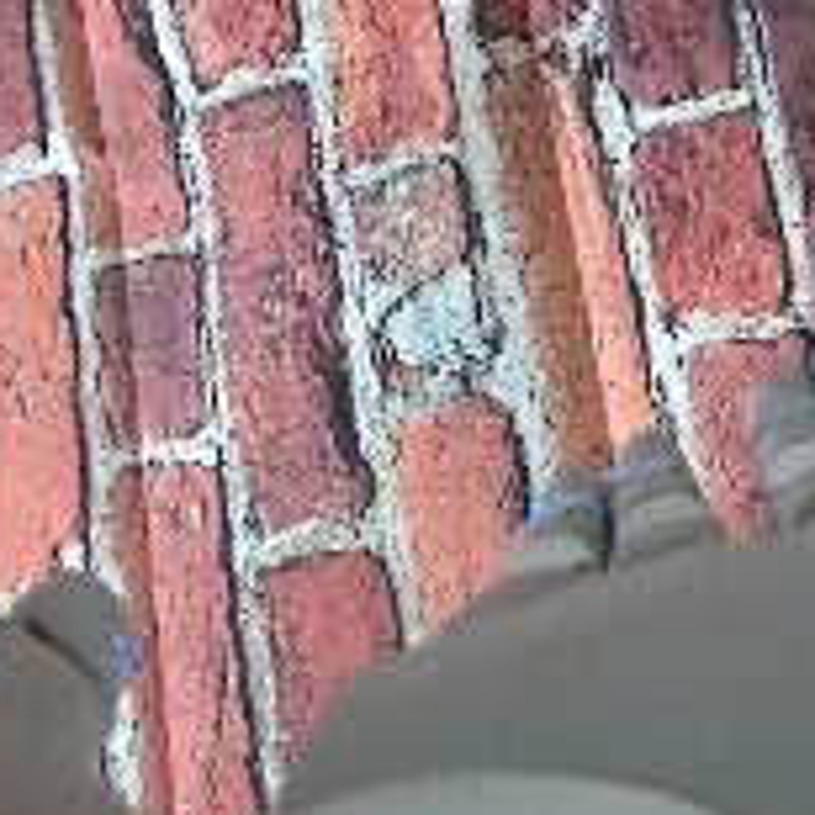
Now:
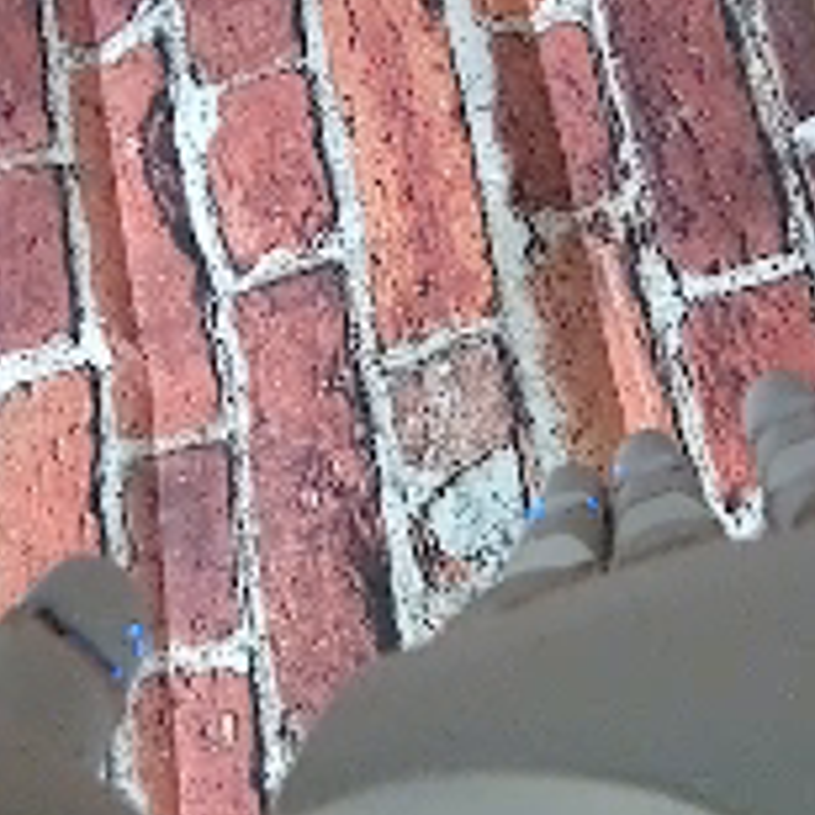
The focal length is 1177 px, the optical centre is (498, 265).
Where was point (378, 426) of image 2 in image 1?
[340, 241]
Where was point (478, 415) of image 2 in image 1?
[436, 234]
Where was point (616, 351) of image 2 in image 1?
[568, 177]
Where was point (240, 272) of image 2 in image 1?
[205, 88]
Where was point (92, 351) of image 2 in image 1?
[60, 162]
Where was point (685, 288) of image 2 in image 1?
[636, 119]
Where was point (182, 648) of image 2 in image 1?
[152, 443]
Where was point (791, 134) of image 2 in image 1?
out of view
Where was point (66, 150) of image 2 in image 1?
out of view
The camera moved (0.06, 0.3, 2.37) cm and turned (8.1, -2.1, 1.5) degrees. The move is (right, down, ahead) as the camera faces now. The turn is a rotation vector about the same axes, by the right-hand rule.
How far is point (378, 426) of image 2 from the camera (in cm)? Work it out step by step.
Match in image 1: (340, 241)
Lens distortion: small, but non-square pixels can throw off triangulation
Depth ~ 51.6 cm
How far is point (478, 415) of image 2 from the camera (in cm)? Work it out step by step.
Match in image 1: (436, 234)
Lens distortion: small, but non-square pixels can throw off triangulation
Depth ~ 50.7 cm
